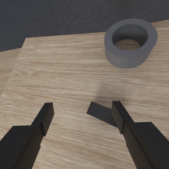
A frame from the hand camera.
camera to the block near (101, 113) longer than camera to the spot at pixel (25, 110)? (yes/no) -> no
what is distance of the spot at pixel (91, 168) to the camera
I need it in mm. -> 198 mm
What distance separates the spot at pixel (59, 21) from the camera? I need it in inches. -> 54.0 in
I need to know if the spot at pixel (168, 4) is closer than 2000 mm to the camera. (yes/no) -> yes
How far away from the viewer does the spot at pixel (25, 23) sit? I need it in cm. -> 155.4 cm
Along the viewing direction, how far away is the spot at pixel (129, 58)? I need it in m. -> 0.207 m
